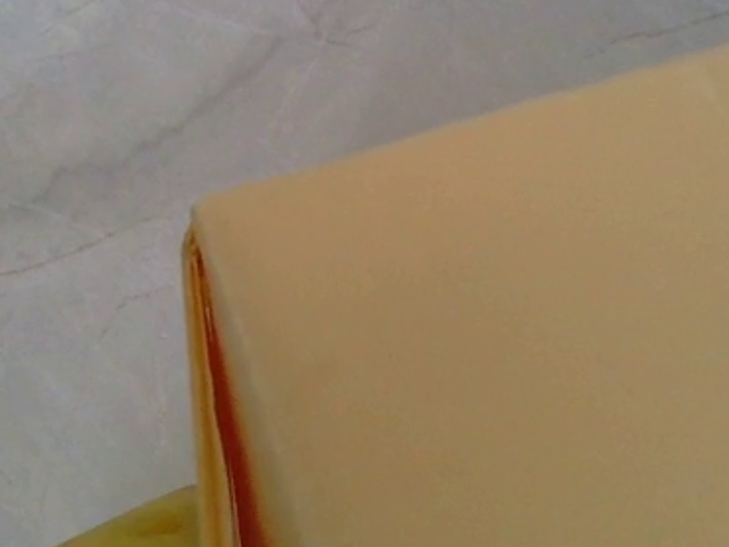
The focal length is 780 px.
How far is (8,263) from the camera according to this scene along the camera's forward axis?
0.16 metres

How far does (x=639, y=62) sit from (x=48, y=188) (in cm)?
14.8

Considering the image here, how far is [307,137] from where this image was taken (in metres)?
0.18

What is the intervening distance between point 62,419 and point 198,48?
0.09m

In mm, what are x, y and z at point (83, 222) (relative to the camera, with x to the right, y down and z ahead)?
(-61, -11, 163)

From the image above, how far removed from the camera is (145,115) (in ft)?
0.56

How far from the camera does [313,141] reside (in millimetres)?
179

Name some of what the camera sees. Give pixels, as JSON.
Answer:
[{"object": "wall", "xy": [566, 399]}]

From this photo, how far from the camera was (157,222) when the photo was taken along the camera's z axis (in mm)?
166

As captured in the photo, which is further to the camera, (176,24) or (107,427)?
(176,24)

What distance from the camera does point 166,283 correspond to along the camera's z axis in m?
0.16

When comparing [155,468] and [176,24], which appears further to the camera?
[176,24]

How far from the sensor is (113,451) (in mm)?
154

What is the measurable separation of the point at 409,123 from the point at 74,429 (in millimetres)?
102

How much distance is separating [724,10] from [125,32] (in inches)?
6.08

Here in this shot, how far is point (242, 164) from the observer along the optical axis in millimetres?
174

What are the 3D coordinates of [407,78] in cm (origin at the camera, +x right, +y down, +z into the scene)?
(1.0, -4.7, 18.8)
